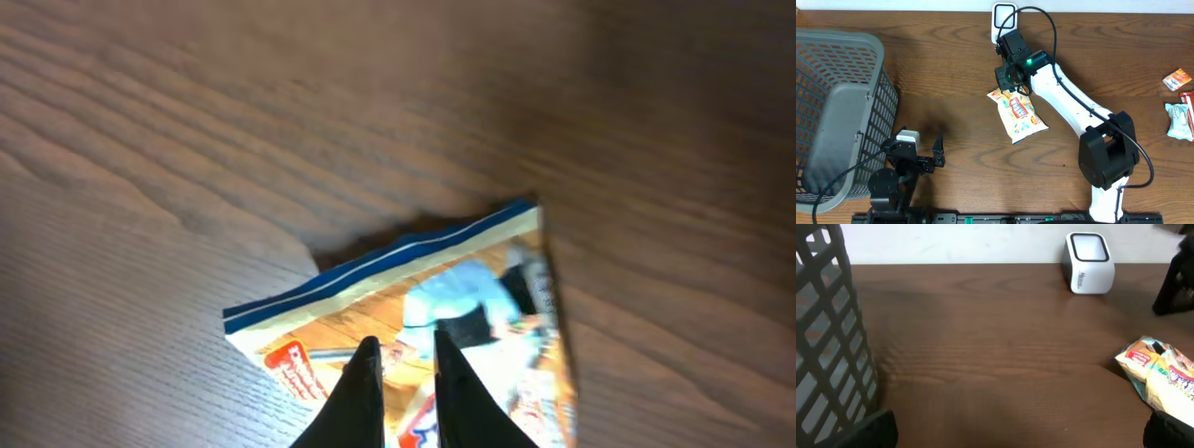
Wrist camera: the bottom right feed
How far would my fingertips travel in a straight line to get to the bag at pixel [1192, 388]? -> approx 31.3 centimetres
